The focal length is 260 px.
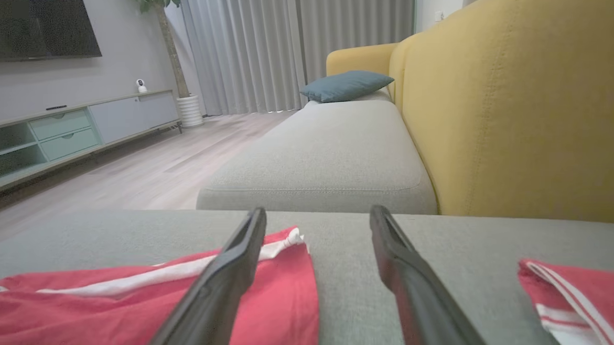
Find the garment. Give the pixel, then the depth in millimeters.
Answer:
(136, 310), 177 millimeters

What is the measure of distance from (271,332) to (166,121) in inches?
126.06

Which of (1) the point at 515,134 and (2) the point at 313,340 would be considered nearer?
(2) the point at 313,340

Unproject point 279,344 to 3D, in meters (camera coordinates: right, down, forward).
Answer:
(-0.018, 0.114, 0.162)

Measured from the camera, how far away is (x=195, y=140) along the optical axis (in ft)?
8.88

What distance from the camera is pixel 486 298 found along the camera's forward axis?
0.20 metres

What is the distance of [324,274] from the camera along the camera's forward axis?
0.25 meters

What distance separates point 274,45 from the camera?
3.59 metres

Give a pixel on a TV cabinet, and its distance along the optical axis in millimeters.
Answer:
(67,131), 1951 millimeters

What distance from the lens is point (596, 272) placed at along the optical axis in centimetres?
16.5

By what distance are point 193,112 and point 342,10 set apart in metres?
2.24

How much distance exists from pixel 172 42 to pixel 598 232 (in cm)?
387.7

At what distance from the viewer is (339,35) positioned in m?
3.38

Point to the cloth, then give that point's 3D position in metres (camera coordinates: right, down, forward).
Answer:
[586,310], at (0.174, 0.085, 0.140)

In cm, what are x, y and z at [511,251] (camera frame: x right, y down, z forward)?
(21.7, 8.3, 25.7)

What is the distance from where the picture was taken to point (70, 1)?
2.25m

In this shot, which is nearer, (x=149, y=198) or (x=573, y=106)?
(x=573, y=106)

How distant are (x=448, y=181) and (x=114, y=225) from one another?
0.60 m

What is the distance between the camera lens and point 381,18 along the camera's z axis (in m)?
3.21

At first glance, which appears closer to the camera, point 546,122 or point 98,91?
point 546,122
